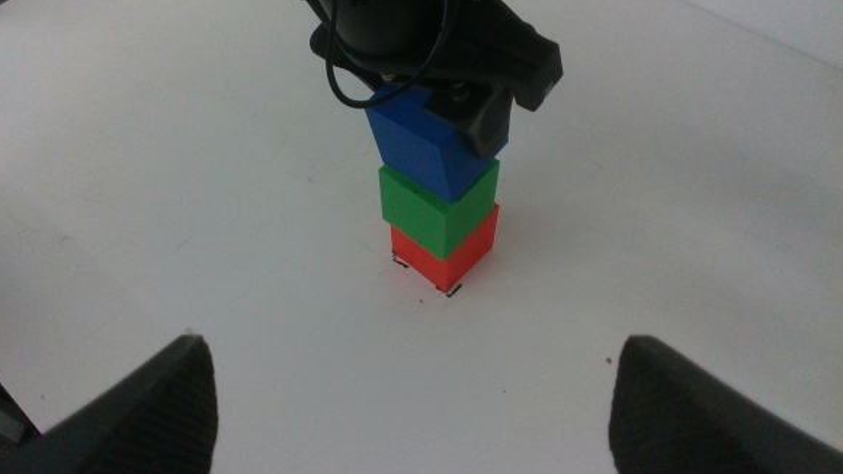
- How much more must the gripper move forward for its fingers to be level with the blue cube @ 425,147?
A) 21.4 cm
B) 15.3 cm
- A)
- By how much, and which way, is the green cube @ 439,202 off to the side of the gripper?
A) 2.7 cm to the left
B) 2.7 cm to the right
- B)
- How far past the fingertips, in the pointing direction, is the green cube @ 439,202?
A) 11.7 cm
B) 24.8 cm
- B)
